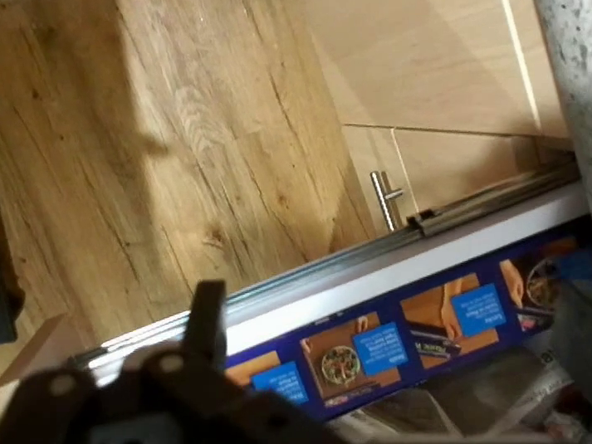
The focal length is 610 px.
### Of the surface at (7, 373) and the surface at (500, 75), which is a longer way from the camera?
The surface at (500, 75)

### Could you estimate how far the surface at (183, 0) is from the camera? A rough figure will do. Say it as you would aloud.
Forty-three inches

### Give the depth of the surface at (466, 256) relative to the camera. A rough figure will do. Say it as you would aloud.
Fifteen inches

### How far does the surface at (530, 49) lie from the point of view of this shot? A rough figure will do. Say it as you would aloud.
Fifteen inches

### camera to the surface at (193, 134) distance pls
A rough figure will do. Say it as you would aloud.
Forty-four inches

